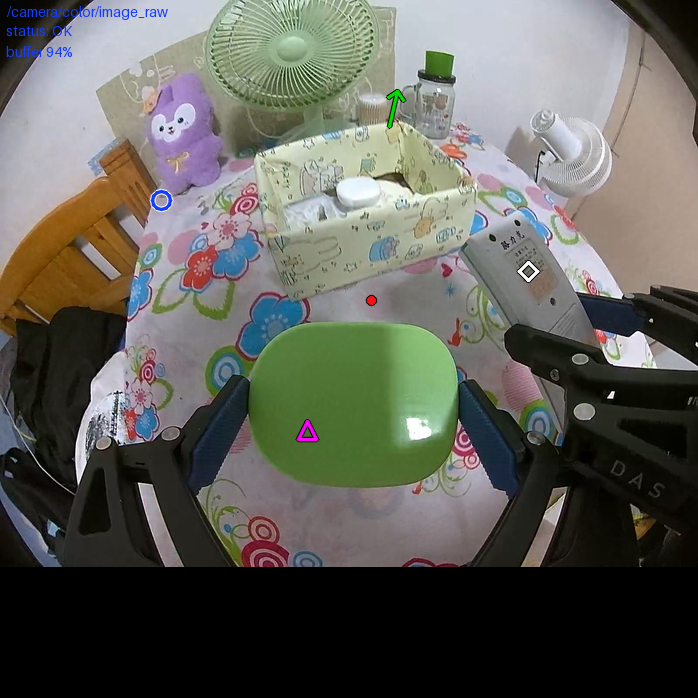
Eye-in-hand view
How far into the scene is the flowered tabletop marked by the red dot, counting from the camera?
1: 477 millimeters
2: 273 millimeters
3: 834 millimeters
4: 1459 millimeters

2

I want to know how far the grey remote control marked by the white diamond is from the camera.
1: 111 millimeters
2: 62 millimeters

1

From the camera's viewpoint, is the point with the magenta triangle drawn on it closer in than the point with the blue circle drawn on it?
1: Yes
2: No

1

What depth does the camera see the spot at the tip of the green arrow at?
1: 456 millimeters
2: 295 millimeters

1

